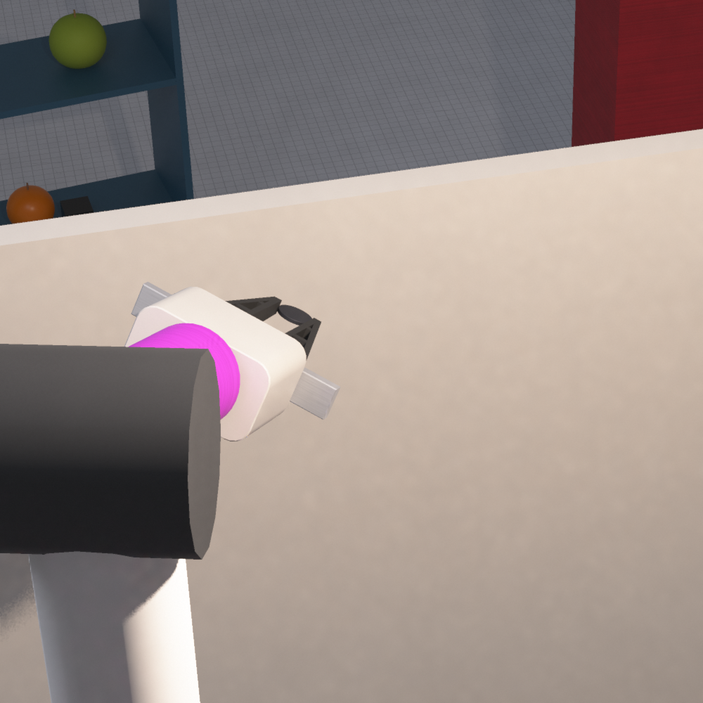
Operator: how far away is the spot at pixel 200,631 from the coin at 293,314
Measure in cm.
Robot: roughly 34 centimeters
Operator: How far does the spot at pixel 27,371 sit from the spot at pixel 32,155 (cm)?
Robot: roughly 304 centimeters
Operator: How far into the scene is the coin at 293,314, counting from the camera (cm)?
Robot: roughly 111 centimeters
